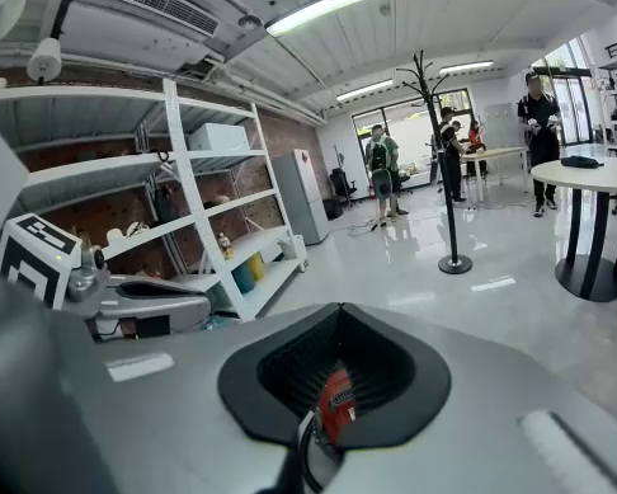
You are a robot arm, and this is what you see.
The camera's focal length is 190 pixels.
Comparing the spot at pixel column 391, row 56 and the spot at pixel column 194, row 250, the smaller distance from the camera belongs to the spot at pixel column 194, row 250.
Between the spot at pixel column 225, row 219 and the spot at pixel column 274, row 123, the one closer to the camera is the spot at pixel column 225, row 219.
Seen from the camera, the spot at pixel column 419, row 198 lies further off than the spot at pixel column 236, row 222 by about 4 feet.
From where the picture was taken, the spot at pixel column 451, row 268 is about 4 feet away.
